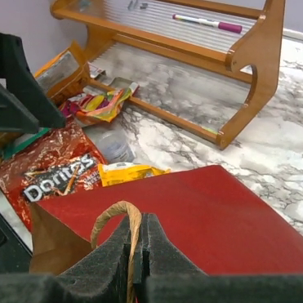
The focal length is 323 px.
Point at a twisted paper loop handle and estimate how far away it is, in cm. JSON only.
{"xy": [135, 220], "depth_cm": 12.8}
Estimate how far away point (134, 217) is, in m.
0.132
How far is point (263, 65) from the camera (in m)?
0.535
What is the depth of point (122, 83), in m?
0.752
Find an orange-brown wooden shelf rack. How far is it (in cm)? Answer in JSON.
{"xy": [251, 54], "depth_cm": 49.2}
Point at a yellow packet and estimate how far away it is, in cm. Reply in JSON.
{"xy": [124, 172], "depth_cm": 52.2}
